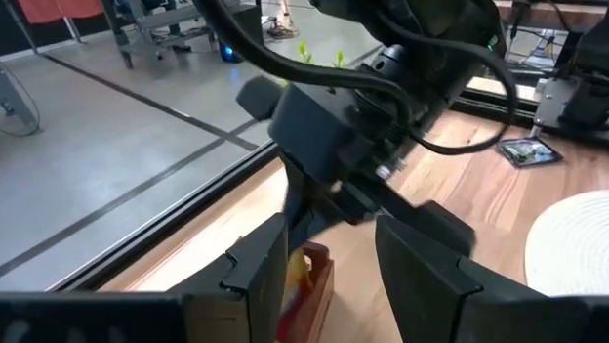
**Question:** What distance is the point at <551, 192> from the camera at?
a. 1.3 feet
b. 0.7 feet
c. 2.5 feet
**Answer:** a. 1.3 feet

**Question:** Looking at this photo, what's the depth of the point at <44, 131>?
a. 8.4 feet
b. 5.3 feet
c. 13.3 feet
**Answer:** a. 8.4 feet

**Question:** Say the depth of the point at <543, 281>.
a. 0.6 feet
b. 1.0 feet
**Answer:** b. 1.0 feet

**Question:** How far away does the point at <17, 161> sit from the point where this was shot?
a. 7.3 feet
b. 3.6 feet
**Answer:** a. 7.3 feet

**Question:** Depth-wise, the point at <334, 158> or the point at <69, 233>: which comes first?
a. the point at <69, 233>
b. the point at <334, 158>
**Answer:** b. the point at <334, 158>

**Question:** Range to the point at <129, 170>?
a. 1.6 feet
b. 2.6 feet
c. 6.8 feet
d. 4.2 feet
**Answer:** c. 6.8 feet

